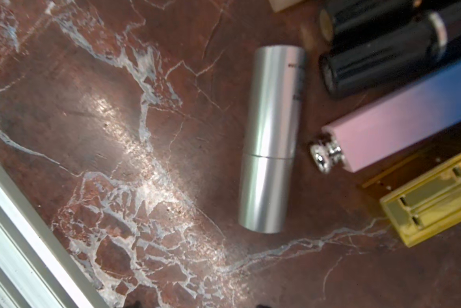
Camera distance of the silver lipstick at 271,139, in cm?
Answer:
11.4 centimeters
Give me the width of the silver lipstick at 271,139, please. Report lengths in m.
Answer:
0.022 meters
